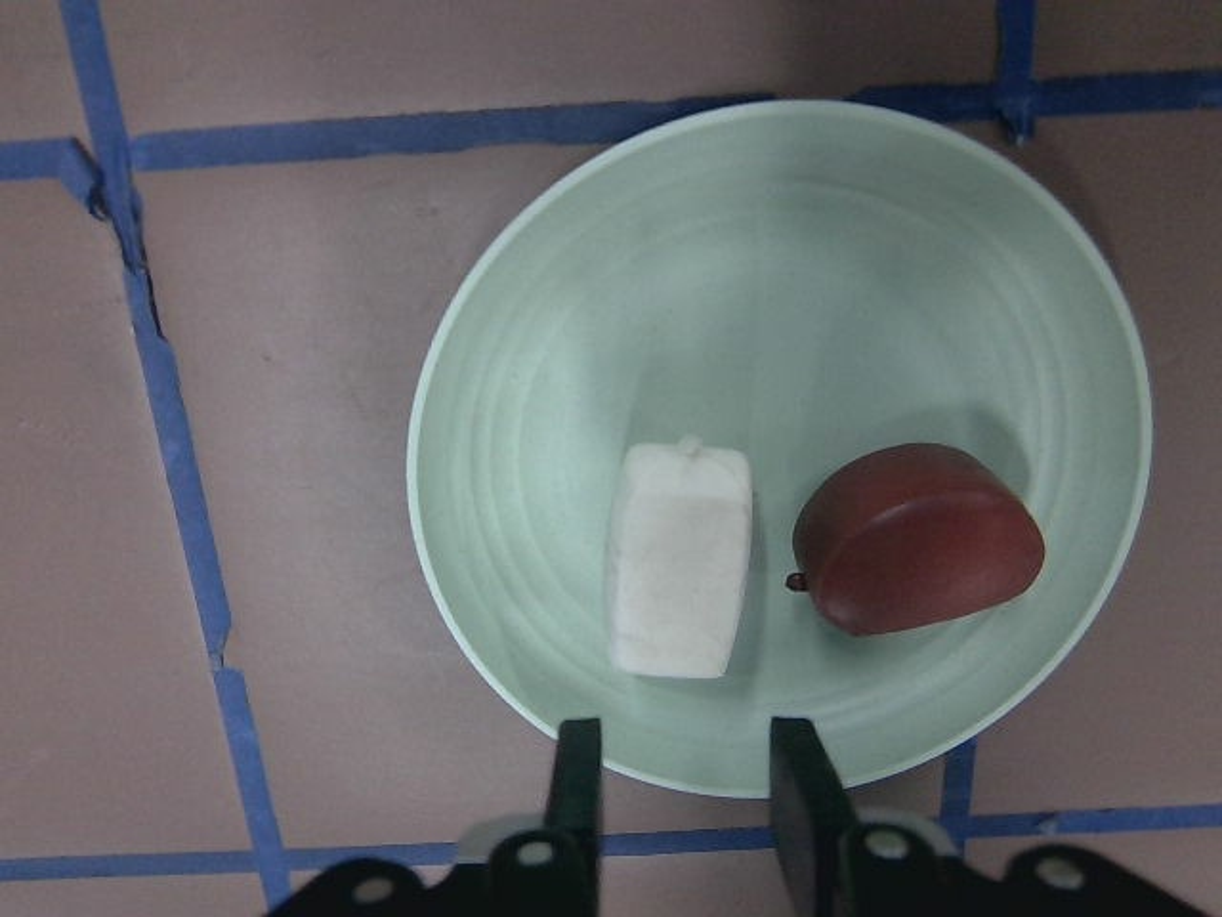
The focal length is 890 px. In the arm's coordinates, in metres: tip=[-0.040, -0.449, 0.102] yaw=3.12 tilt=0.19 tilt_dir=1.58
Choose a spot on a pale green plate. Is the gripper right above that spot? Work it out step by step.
Pale green plate: at (804, 285)
Going straight down, the gripper lands at: (663, 602)
Gap right in the image: about 0.041 m
Gap up in the image: about 0.075 m
Image right, in the arm's axes = (cos(yaw), sin(yaw)) = (cos(3.12), sin(3.12)) = (-1.000, 0.022)
Image up, in the arm's axes = (-sin(yaw), cos(yaw)) = (-0.022, -1.000)
Move = gap right * image right + gap up * image up = 0.041 * (-1.000, 0.022) + 0.075 * (-0.022, -1.000) = (-0.043, -0.074) m
Target = tip + move = (-0.040, -0.449) + (-0.043, -0.074) = (-0.083, -0.523) m
Distance to move = sqrt((-0.043)^2 + (-0.074)^2) = 0.086 m
Lined up (within 0.02 m)? 0.086 >= 0.02, so no
